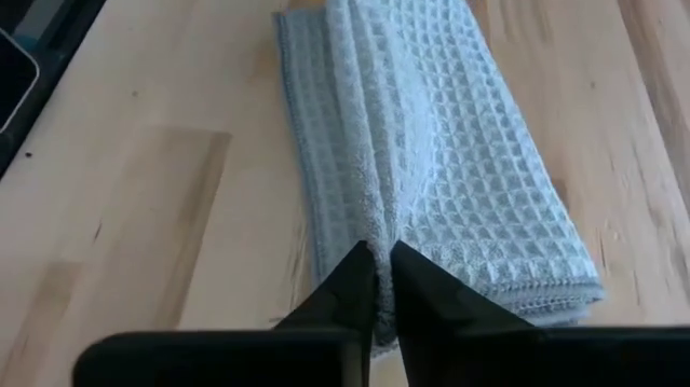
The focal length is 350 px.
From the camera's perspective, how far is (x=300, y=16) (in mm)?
198

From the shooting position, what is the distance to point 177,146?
165mm

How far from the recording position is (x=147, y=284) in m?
0.138

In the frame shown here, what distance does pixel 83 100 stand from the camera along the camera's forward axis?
6.83 inches

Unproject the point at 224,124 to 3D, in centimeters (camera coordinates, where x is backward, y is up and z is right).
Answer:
(-17.1, 3.4, -5.9)

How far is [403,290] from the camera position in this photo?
82mm

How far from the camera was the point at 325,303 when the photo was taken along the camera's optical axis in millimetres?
66

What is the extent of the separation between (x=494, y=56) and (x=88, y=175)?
21.8cm

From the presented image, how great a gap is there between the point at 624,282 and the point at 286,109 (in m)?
0.171

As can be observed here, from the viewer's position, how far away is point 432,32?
0.531 feet

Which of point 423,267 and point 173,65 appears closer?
point 423,267

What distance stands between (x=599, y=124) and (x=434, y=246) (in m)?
0.134

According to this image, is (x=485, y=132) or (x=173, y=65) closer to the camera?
(x=485, y=132)

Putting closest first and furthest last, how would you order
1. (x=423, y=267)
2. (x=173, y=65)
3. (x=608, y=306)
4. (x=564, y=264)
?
(x=423, y=267) < (x=564, y=264) < (x=608, y=306) < (x=173, y=65)

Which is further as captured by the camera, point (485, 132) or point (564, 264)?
point (485, 132)

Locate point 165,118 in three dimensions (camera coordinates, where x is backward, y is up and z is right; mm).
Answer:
(-171, 37, -88)

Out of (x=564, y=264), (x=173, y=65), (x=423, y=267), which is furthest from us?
(x=173, y=65)

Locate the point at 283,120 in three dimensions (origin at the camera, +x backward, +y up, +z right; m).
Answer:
(-0.174, 0.036, -0.031)

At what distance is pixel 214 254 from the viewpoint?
0.473 ft

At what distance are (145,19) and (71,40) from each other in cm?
3.9

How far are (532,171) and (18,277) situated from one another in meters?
0.207

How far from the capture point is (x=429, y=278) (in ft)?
0.252

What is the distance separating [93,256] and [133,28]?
0.130 m
